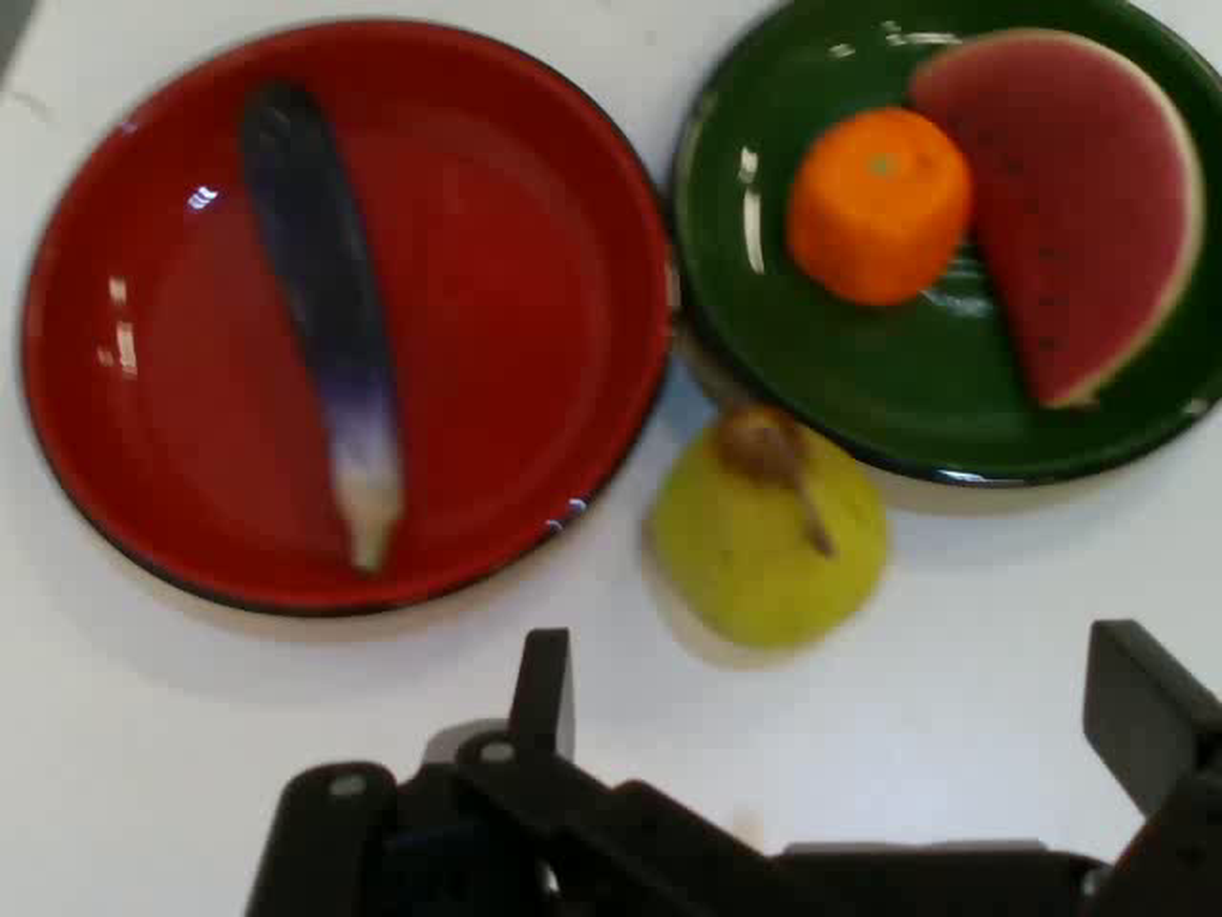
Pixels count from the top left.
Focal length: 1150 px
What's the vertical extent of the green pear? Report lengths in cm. 9.1
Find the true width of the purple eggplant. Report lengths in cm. 3.2
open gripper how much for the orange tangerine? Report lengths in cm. 6.4
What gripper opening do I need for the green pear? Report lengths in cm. 7.3
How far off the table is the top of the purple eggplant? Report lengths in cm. 4.6
